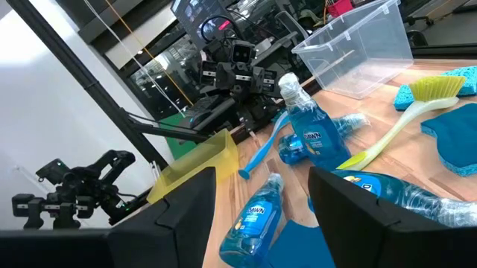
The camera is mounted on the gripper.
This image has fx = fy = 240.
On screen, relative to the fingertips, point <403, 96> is higher.
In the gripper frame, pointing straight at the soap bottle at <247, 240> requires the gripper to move down.
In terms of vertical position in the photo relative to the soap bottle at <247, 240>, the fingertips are further up.
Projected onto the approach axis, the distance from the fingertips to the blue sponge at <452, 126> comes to 18.7 centimeters.
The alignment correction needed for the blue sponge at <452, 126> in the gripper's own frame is 24.9 centimeters right and 4.0 centimeters down.
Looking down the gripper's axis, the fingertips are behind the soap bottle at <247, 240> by 14.6 centimeters.
